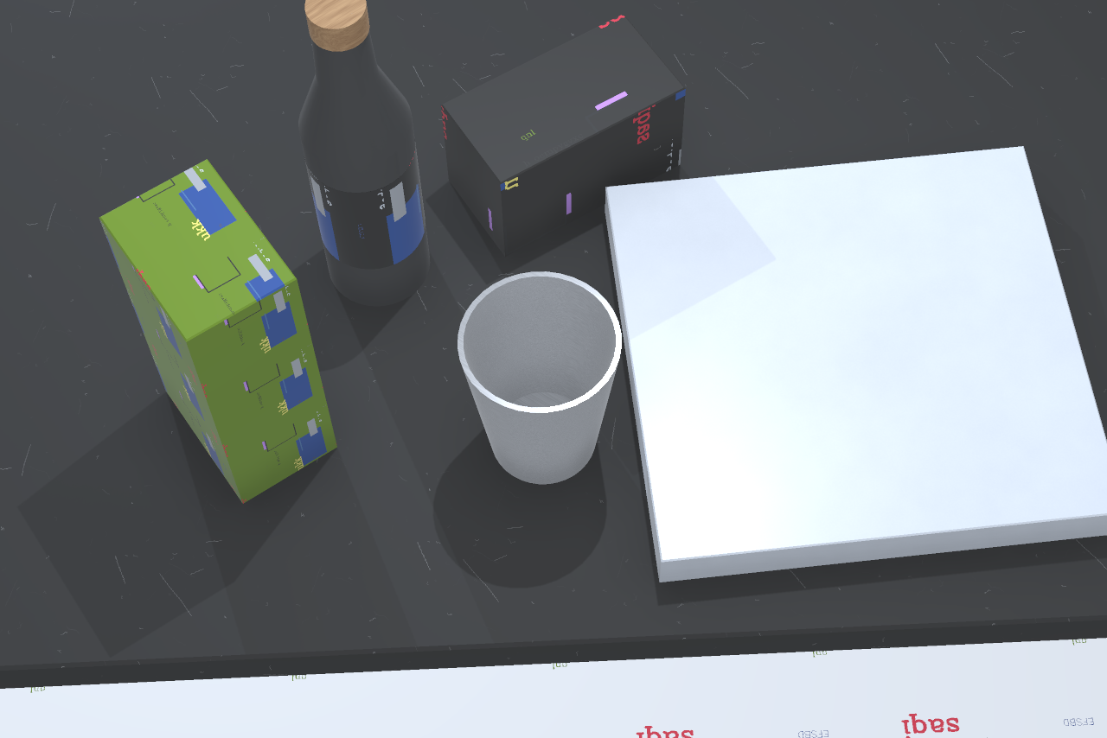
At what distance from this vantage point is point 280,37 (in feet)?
4.041

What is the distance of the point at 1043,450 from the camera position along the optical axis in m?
1.047

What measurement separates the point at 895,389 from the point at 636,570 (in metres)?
0.175

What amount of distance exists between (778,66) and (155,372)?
1.403ft

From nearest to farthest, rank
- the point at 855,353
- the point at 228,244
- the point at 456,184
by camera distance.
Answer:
the point at 228,244
the point at 855,353
the point at 456,184

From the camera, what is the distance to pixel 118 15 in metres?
1.242

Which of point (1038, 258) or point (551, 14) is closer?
point (1038, 258)

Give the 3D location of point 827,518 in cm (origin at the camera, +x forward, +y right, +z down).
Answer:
(102.9, 14.5, 7.9)

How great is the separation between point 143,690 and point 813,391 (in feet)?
3.377

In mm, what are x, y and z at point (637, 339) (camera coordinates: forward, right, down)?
(1085, 47, -17)

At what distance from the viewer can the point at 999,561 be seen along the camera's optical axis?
1.045 metres

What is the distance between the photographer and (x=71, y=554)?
3.462 ft

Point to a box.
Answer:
(853, 365)

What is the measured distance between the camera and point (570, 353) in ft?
3.481

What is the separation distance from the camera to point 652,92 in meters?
1.111

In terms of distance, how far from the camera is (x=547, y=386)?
1.092 m

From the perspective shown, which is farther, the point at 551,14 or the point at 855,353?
the point at 551,14
